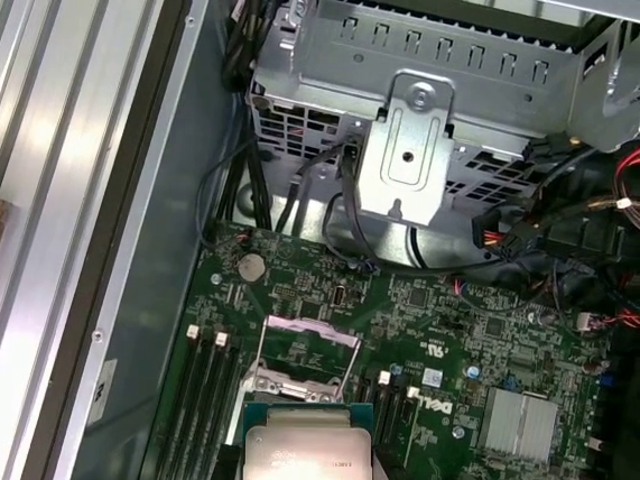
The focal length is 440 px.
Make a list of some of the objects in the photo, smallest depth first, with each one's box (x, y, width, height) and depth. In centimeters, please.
1. black cable: [534, 147, 63, 50], 23.6 cm
2. silver metal CPU bracket: [358, 73, 96, 152], 25.3 cm
3. black cable: [340, 146, 164, 131], 26.9 cm
4. black cable: [596, 269, 44, 46], 27.3 cm
5. black cable: [194, 139, 59, 110], 29.6 cm
6. silver heatsink: [479, 388, 79, 74], 30.3 cm
7. black RAM slot: [373, 379, 20, 66], 30.8 cm
8. black cable: [322, 193, 38, 74], 30.9 cm
9. black RAM slot: [353, 368, 18, 35], 31.1 cm
10. silver metal CPU bracket: [254, 315, 108, 85], 32.0 cm
11. black cable: [409, 227, 19, 42], 32.9 cm
12. black cable: [275, 144, 69, 89], 34.6 cm

